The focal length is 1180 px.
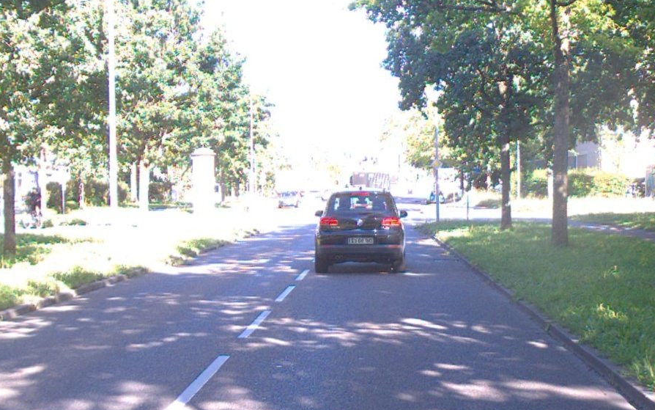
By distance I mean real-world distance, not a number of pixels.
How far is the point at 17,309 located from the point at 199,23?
34.6 metres

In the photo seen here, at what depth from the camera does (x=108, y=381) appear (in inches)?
394

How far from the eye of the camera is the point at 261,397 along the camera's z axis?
29.7ft

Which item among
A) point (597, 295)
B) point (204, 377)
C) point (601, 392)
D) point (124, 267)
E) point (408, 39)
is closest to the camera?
point (601, 392)

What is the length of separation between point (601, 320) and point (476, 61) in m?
24.4

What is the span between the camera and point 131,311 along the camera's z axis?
16.5 metres

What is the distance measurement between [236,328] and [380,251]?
9.37 meters

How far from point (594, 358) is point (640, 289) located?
492cm

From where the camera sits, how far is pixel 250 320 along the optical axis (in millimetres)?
14593

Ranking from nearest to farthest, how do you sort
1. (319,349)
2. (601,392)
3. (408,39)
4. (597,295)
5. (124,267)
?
(601,392)
(319,349)
(597,295)
(124,267)
(408,39)

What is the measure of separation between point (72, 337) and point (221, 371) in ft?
12.4

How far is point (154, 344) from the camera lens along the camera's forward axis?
1253 centimetres

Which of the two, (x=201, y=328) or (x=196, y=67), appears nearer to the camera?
(x=201, y=328)

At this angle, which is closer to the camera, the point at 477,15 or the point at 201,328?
the point at 201,328

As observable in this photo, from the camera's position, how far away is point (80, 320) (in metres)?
15.6

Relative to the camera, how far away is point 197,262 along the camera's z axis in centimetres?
2829

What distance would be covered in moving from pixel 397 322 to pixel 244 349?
3.13 m

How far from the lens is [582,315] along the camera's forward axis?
42.8ft

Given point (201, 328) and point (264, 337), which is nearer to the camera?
point (264, 337)

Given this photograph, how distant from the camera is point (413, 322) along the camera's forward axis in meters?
14.4

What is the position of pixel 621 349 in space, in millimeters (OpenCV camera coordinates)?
(2711, 1267, 10750)

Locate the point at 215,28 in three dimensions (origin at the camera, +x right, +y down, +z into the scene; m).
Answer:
(-4.95, -7.43, 52.67)

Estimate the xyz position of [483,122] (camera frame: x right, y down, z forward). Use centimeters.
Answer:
(552, -278, 4160)
